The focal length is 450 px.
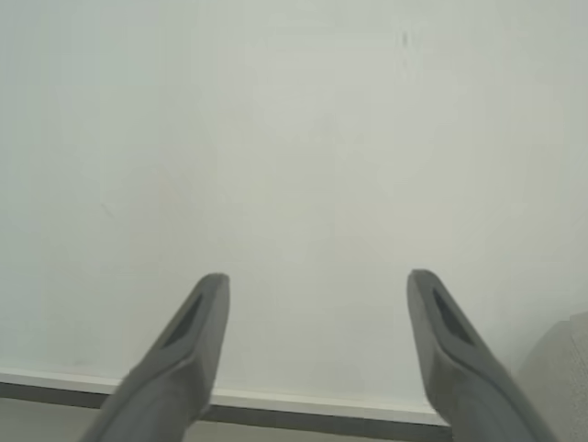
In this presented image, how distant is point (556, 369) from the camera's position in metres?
0.409

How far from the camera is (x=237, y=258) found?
0.640 metres

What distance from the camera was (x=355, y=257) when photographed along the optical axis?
59.9 centimetres

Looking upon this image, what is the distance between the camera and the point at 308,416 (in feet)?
2.408

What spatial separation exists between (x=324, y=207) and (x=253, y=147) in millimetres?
116

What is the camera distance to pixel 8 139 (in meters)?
0.649

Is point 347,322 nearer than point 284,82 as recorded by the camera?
No

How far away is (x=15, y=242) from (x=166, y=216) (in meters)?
0.259

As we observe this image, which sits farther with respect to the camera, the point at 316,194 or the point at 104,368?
the point at 104,368

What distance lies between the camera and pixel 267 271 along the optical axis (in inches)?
25.09

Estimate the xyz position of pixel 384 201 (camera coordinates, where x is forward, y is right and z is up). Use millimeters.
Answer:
(562, 115, 24)

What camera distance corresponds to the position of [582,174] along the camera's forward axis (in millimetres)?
497

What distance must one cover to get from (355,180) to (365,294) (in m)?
0.164

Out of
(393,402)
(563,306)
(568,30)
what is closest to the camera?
(568,30)

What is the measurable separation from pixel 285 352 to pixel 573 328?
0.404 metres

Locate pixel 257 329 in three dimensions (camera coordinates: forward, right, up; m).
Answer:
(0.680, -0.054, -0.164)

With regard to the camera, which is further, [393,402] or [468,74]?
[393,402]

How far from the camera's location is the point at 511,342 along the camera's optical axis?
0.594 meters

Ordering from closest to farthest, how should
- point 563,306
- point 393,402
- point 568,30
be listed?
point 568,30 → point 563,306 → point 393,402

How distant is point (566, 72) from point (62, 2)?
58.6 centimetres

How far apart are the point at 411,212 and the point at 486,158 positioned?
11.0cm

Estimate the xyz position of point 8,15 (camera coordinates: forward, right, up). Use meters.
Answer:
(0.585, -0.351, 0.254)

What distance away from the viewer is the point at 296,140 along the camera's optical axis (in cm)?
55.9
